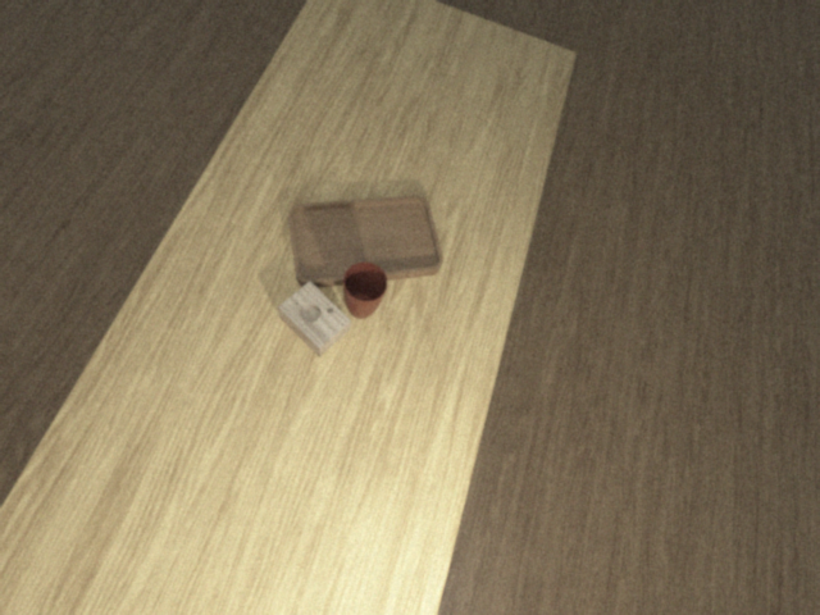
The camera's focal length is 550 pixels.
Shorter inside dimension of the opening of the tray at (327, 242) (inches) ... 5.7
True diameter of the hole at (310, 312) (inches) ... 1.3
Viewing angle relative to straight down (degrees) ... 25
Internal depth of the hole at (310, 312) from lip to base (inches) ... 0.6
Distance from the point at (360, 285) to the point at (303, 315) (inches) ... 4.3
